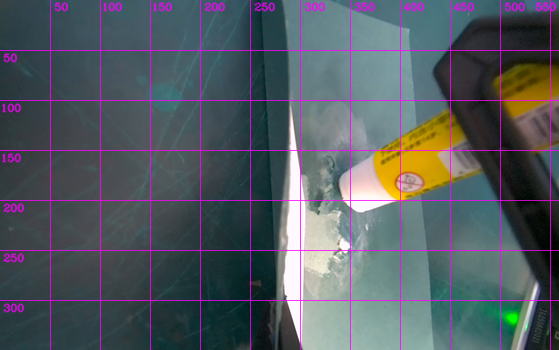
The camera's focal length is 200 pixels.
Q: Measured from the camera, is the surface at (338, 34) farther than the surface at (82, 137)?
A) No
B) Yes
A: B)
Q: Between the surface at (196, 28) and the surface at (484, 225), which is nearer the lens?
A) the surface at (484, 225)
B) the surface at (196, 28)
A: B)
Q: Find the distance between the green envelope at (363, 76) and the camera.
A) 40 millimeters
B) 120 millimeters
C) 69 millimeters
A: B)
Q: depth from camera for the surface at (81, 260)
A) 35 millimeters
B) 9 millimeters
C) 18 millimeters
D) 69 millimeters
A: D)
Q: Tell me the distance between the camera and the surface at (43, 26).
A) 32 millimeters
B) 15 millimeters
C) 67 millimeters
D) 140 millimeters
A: C)
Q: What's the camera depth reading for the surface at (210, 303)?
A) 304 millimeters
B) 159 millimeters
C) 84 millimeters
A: C)
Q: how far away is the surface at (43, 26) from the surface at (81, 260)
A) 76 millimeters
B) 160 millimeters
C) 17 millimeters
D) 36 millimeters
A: A)
